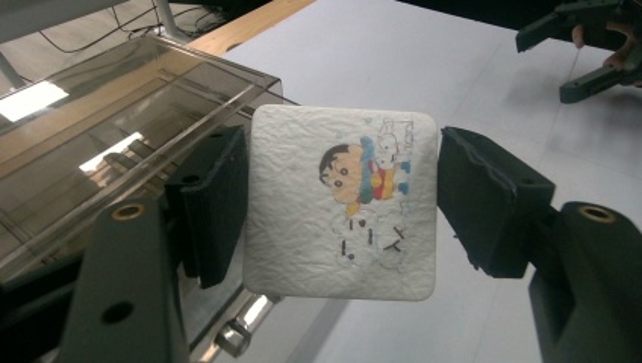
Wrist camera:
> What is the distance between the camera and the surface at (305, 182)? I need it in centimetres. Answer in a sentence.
The range from the camera to the surface at (305, 182) is 9cm.
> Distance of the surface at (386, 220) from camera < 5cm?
No.
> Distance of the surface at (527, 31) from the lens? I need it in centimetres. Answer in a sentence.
The estimated depth of the surface at (527, 31) from the camera is 34cm.
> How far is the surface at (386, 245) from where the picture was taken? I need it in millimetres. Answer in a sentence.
Along the camera's viewing axis, the surface at (386, 245) is 90mm out.
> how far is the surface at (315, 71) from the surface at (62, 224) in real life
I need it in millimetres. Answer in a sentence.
The segment joining the surface at (62, 224) and the surface at (315, 71) has a length of 329mm.
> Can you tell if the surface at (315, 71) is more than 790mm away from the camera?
No.
